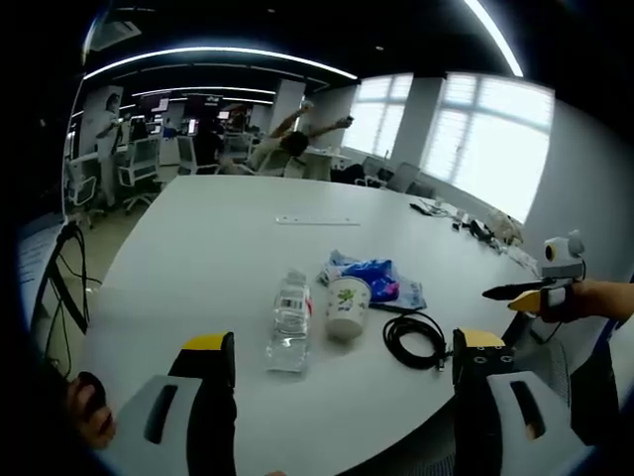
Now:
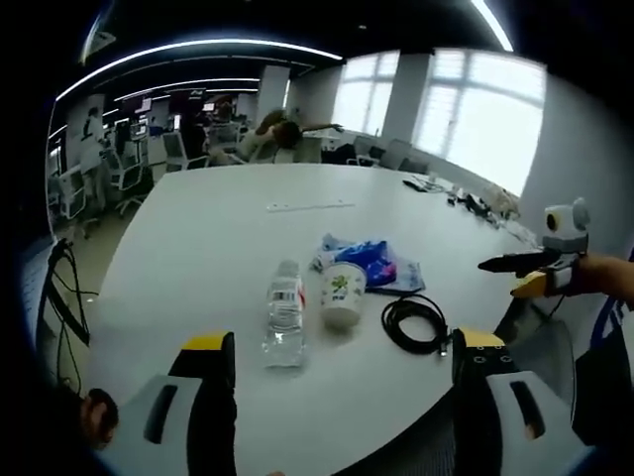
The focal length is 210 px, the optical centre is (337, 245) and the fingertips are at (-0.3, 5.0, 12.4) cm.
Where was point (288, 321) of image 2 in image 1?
[295, 327]
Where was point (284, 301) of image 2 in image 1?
[291, 309]
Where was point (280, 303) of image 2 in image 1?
[287, 311]
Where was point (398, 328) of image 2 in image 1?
[399, 343]
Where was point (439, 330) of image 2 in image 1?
[438, 347]
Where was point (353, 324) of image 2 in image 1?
[355, 336]
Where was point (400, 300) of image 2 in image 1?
[401, 317]
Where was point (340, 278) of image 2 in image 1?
[346, 291]
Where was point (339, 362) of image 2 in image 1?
[341, 371]
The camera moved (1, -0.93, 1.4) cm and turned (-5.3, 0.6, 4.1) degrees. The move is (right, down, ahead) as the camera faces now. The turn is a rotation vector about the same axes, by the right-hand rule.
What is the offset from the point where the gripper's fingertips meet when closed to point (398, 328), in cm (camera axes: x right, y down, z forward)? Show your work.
Same point in image 1: (399, 343)
Lens distortion: too large to triangulate
Depth by eye ≈ 29.5 cm
Right of the camera ≈ 9.4 cm
Down from the camera ≈ 12.8 cm
From the fingertips = (right, down, depth) - fingertips = (9.4, 12.8, 29.5) - (-0.3, 5.0, 12.4) = (9.7, 7.8, 17.1) cm
Would closing now pinch that exact spot? no
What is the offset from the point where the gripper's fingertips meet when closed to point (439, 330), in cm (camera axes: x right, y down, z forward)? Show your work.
Same point in image 1: (438, 347)
Lens distortion: too large to triangulate
Depth by eye ≈ 30.2 cm
Right of the camera ≈ 17.1 cm
Down from the camera ≈ 14.4 cm
From the fingertips = (right, down, depth) - fingertips = (17.1, 14.4, 30.2) - (-0.3, 5.0, 12.4) = (17.4, 9.4, 17.8) cm
Would closing now pinch that exact spot? no
